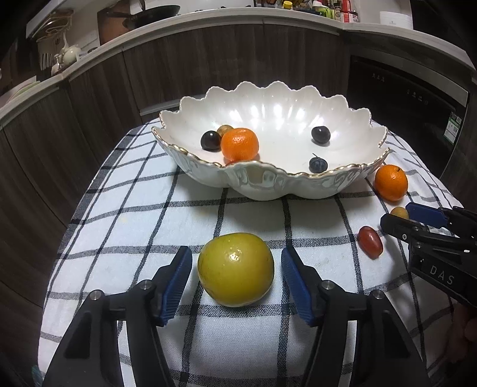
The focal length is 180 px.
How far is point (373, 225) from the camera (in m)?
0.144
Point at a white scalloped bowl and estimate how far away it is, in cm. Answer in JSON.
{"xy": [282, 116], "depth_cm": 29.0}
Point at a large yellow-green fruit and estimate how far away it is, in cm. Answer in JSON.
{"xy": [235, 269], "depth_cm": 9.0}
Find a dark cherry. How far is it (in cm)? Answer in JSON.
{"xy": [211, 139], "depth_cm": 22.5}
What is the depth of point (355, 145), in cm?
19.4
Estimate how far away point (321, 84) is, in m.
0.658
